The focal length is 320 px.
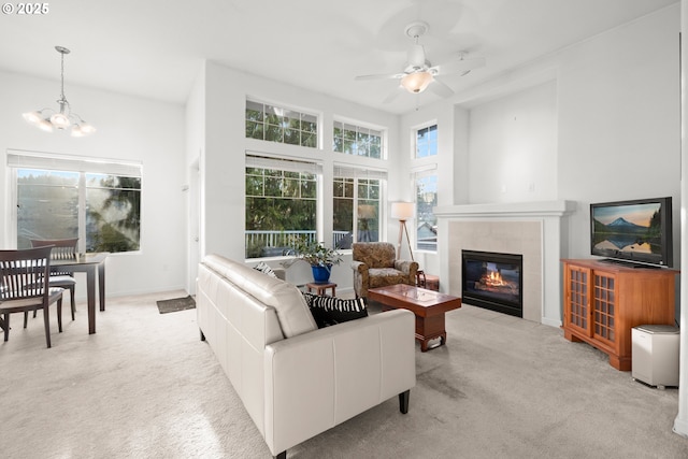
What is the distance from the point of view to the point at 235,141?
432cm

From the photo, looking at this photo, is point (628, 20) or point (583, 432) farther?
point (628, 20)

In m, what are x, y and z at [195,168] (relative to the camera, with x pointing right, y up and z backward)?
(-2.37, 0.98, -5.05)

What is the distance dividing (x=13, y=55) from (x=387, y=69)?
4.63 meters

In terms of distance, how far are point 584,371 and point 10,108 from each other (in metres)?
7.26

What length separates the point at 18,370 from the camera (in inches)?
99.7

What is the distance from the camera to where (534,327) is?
3.65m

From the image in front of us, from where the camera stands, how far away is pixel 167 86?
479cm

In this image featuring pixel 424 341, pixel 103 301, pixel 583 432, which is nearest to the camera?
pixel 583 432

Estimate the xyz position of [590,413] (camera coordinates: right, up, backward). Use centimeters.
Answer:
(155, -115, -199)

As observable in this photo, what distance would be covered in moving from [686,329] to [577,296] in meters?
1.35

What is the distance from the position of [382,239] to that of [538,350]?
3.41 m

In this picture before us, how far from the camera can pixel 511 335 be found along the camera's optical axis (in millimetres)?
3354

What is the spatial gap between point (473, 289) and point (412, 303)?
2.07 meters

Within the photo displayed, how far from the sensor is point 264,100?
4.62 metres

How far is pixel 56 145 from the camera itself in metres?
4.60

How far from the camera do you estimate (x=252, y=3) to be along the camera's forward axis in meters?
3.00

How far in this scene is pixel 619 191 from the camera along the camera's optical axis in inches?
131

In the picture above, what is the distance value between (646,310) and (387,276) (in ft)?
8.49

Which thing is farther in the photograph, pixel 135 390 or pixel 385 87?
pixel 385 87

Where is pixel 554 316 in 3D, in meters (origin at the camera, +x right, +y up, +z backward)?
(2.43, -1.01, -3.67)

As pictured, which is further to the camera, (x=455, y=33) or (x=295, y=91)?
(x=295, y=91)

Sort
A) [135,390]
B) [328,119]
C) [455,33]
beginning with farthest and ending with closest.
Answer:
[328,119], [455,33], [135,390]
